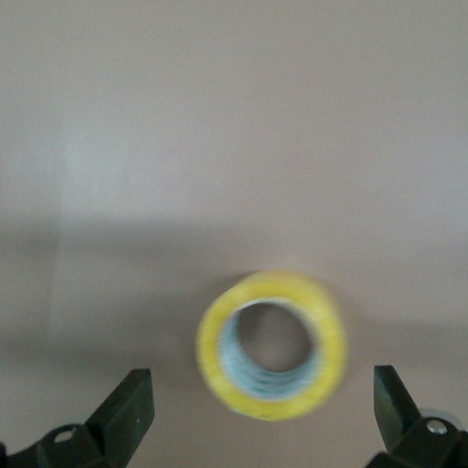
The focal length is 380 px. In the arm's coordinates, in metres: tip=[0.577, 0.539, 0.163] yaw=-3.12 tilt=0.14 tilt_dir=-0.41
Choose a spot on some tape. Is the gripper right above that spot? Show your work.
Tape: at (333, 349)
Spot straight below the gripper: (296, 302)
Offset right in the picture ≈ 0.029 m
Offset up in the picture ≈ -0.037 m
Picture right, in the arm's axes = (cos(yaw), sin(yaw)) = (cos(-3.12), sin(-3.12)) = (-1.000, -0.022)
Picture up, in the arm's axes = (-sin(yaw), cos(yaw)) = (0.022, -1.000)
Move = offset right × picture right + offset up × picture up = 0.029 × (-1.000, -0.022) + (-0.037) × (0.022, -1.000) = (-0.030, 0.036) m
Goal = tip + move = (0.577, 0.539) + (-0.030, 0.036) = (0.547, 0.575) m
Length of the move = √((-0.030)² + 0.036²) = 0.047 m
Lined up (within 0.02 m)? 0.047 ≥ 0.02, so no
